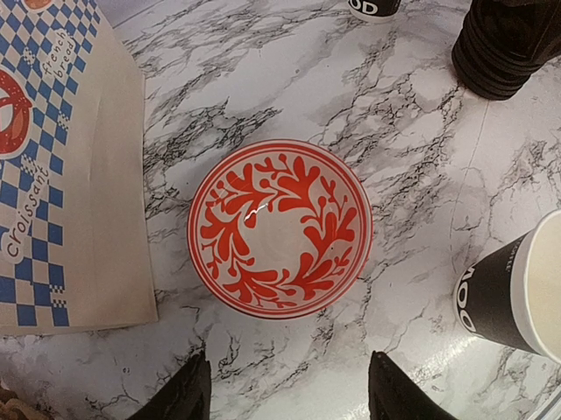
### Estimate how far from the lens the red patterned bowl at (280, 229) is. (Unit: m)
0.222 m

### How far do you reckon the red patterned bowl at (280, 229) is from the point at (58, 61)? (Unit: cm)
21.4 cm

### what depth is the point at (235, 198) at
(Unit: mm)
214 mm

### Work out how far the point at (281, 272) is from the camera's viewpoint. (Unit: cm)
21.0 cm

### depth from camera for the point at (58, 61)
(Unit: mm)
149 mm

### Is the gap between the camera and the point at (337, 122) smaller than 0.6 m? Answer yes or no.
yes

